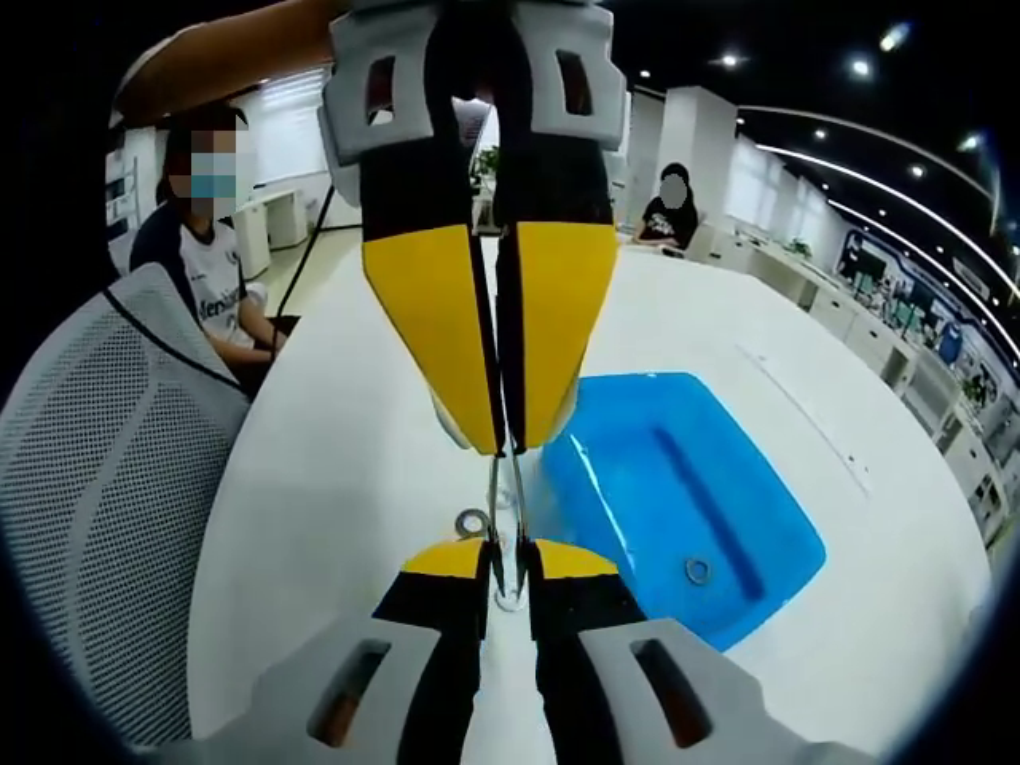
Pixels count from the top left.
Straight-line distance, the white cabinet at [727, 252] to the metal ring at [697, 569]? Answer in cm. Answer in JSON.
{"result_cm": 342.7}
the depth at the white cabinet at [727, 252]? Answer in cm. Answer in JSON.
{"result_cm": 257.8}
